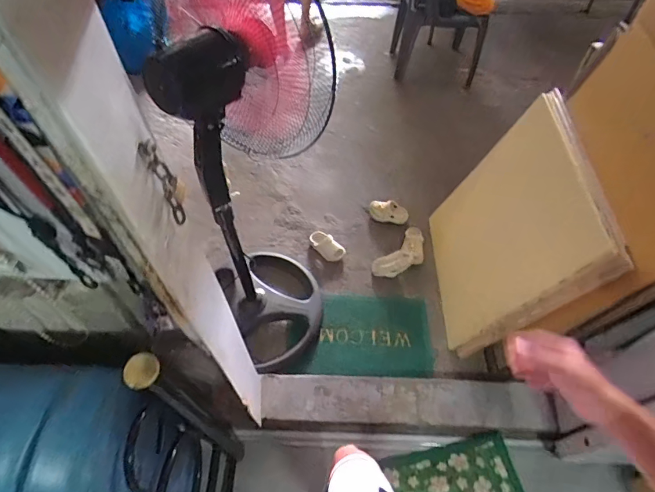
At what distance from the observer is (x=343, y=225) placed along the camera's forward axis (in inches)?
72.26

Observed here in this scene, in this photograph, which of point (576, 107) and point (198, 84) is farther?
point (576, 107)

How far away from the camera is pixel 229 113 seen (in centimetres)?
90.9

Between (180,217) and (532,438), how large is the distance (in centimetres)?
127.2

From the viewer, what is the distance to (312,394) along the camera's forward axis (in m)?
1.337

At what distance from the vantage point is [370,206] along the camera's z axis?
1873mm

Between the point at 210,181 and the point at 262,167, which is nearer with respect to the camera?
the point at 210,181

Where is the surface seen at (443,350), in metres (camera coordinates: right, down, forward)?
(0.410, 0.368, 1.472)

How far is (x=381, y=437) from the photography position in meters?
1.320

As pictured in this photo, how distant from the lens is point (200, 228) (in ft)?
6.187

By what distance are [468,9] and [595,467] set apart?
2238 millimetres

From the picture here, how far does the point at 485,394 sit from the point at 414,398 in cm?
22.6

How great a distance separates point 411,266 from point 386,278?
11.9 cm

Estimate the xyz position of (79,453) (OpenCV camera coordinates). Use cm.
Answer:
(-35.6, 29.7, 59.8)

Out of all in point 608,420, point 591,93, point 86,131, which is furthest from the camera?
point 591,93

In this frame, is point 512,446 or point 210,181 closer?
point 210,181

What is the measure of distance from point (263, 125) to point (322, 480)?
107.3 cm

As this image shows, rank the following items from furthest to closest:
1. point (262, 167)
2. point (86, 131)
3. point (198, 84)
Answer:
point (262, 167) → point (198, 84) → point (86, 131)

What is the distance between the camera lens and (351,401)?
4.324 ft

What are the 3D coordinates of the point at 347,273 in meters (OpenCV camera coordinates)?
(0.080, 0.108, 1.667)

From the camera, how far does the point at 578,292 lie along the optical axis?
105.0cm

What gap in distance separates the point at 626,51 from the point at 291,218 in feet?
4.192

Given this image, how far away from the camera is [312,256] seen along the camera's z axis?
5.604 feet
